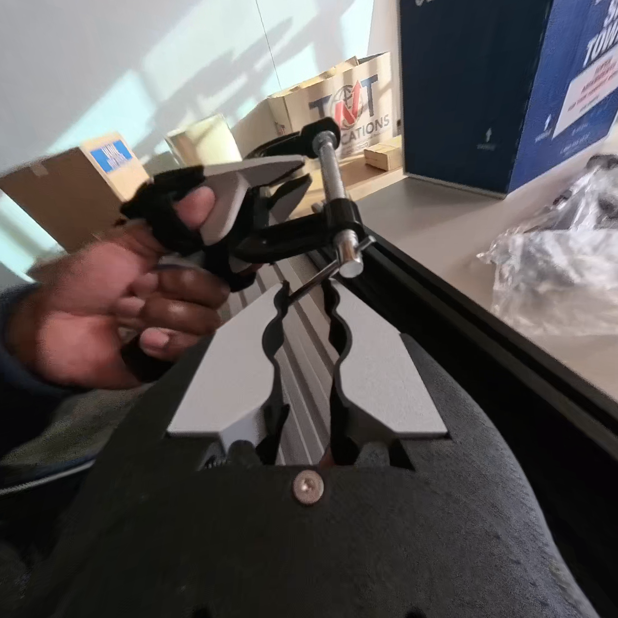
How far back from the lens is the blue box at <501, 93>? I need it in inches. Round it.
Approx. 13 inches
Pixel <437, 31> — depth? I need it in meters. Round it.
Approx. 0.35 meters
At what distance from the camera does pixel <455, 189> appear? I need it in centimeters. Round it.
Approx. 45 centimeters
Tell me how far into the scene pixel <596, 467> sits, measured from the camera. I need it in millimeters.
Approx. 132 millimeters
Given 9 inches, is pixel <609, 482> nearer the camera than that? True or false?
True
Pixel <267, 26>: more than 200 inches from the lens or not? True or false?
False
